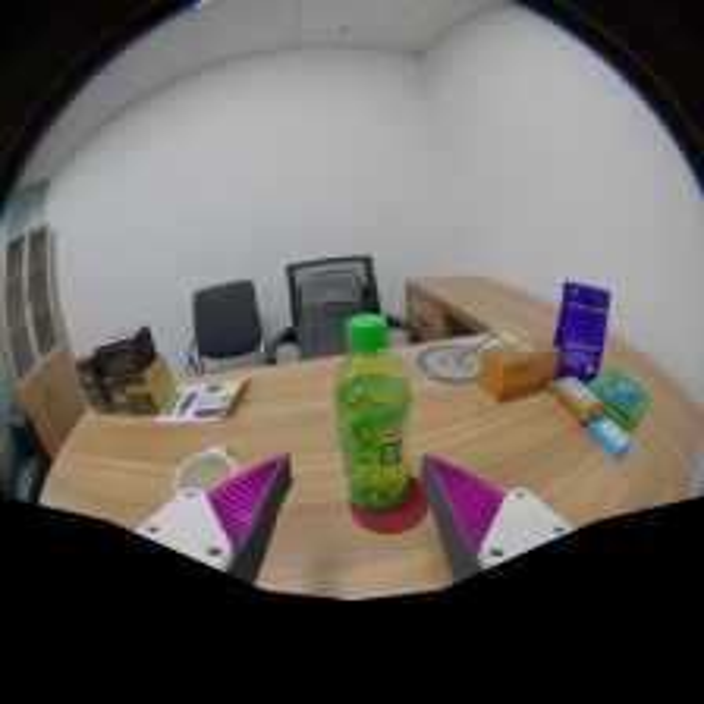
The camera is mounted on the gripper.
(1) Suppose you stand behind the camera facing the same way. Which shoulder, left or right, is the purple box near (583, 325) closer to?
Solution: Right
(2) Would nudging the camera rightward bring the wooden box near (513, 369) closer to the middle of the view?
Solution: Yes
(3) Is the pixel column number of the wooden box near (513, 369) higher than that of the image's centre column?
Solution: Yes
